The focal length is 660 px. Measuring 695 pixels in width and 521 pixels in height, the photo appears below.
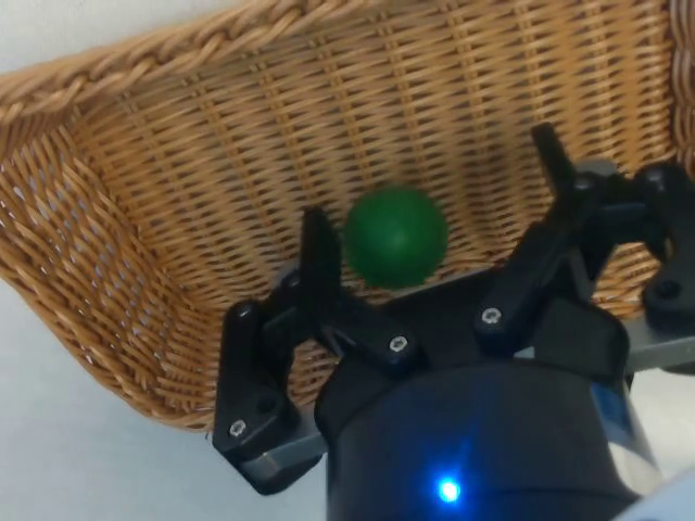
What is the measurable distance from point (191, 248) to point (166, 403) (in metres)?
0.078

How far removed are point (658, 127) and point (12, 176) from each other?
258 mm

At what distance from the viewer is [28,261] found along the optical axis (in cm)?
26.5

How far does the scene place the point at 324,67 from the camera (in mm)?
257

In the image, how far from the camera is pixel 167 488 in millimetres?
474

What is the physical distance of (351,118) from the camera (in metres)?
0.270

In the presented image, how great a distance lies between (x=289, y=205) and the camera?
11.68 inches

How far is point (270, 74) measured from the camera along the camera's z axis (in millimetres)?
259

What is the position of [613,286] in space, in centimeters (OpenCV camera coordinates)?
(12.1, 0.6, 30.6)

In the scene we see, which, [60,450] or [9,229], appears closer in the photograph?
[9,229]

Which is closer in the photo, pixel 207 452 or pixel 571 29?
pixel 571 29

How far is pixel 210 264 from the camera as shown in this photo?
0.320m

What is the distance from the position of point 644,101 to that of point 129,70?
19.9 cm

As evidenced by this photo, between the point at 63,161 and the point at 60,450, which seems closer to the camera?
the point at 63,161

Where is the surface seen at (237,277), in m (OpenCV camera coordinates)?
(-0.055, 0.003, 0.324)

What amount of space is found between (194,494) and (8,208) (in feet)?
0.949

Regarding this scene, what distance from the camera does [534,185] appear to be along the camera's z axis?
0.960 feet
